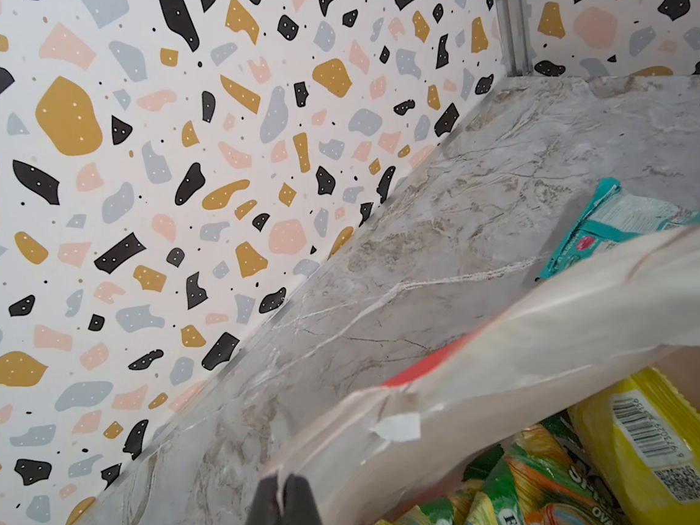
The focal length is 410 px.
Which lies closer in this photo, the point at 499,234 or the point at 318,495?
the point at 318,495

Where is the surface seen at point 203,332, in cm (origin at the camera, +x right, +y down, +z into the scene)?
(-19.3, 8.7, 51.2)

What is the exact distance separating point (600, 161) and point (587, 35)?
0.801ft

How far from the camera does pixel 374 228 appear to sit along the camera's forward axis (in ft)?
1.955

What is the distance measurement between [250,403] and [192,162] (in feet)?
0.883

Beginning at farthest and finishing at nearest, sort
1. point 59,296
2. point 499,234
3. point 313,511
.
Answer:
point 499,234, point 59,296, point 313,511

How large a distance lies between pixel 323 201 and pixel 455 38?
0.317m

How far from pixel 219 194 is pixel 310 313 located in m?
0.182

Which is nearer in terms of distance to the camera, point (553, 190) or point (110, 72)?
point (110, 72)

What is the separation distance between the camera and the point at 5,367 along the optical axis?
36.7cm

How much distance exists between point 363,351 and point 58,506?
40.8 cm

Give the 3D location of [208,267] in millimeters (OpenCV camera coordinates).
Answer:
(-178, 6, 489)

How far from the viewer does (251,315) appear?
555 millimetres

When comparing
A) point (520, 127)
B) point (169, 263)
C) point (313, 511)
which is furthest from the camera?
point (520, 127)

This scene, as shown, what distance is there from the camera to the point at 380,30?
557mm

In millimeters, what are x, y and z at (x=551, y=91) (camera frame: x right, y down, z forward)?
(286, -233, 651)

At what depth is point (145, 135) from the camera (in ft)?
1.303

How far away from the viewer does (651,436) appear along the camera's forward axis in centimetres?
19.9

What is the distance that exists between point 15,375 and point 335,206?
432 mm

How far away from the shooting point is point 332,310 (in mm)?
519

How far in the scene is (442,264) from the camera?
50.7 cm

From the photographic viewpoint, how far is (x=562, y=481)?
0.236m
